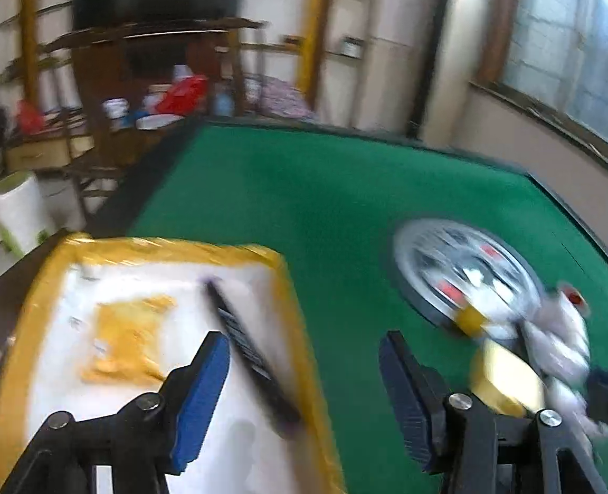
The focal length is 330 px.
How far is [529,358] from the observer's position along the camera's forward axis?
247 millimetres

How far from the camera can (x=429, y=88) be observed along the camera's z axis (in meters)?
1.689

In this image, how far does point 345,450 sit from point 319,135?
22.64 inches

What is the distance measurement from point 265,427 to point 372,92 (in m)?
2.297

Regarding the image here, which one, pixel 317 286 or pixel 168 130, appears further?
pixel 168 130

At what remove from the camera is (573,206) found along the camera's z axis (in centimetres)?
109.4

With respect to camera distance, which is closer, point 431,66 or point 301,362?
point 301,362

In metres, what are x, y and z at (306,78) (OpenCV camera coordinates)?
(0.016, -1.110, 1.946)

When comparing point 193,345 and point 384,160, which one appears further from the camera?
point 384,160

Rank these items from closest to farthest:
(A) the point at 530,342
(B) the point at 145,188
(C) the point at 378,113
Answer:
(A) the point at 530,342 → (B) the point at 145,188 → (C) the point at 378,113

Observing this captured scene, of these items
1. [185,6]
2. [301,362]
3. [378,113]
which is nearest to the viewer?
[301,362]

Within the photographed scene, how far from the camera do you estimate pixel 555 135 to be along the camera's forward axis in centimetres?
117.9

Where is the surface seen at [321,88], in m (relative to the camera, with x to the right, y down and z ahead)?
(0.120, -1.084, 2.042)

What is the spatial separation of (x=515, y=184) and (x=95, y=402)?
814 millimetres

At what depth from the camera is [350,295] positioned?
300mm

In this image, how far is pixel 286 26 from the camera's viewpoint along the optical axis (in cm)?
177.3

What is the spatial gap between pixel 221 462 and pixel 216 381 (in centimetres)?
11.5

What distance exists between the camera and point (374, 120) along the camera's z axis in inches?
86.77

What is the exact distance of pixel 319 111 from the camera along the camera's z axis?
2137mm

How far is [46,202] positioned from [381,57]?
238.5 centimetres

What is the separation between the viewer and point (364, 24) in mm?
1743

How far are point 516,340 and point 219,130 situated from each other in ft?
1.975

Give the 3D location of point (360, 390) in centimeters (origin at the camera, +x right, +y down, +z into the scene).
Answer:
(4.2, 10.7, 22.4)
